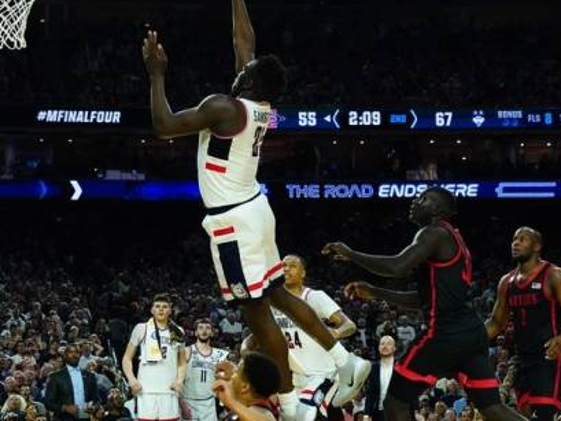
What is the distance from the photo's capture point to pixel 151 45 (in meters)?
8.70

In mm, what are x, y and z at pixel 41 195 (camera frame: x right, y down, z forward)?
(-6721, -422, 35127)

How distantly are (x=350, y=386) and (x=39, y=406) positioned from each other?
23.6ft

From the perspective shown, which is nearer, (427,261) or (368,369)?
(427,261)

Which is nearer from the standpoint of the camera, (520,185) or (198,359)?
(198,359)

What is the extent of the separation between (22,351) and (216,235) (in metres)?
13.9

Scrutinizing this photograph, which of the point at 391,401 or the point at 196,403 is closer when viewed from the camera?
the point at 391,401

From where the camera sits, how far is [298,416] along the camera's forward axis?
9.13 metres

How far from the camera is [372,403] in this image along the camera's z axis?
15.8m

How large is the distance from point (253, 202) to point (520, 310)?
9.59 ft

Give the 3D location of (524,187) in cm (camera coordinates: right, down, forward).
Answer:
(705, -67, 3580)

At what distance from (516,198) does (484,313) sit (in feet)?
23.0

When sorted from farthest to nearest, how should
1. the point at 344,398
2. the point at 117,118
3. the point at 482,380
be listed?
the point at 117,118 > the point at 344,398 > the point at 482,380

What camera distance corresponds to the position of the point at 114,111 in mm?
35315

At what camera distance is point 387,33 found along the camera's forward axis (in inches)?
1598

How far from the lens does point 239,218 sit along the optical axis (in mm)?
9030

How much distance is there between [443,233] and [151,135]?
29.9m

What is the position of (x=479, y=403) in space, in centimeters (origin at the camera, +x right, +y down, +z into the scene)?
(148, 144, 921)

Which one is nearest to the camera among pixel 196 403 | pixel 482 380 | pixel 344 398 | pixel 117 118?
pixel 482 380

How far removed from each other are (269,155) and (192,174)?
16.5ft

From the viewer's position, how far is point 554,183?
3592 centimetres

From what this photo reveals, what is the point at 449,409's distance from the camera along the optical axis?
18953 millimetres

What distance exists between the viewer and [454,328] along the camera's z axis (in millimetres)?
9181
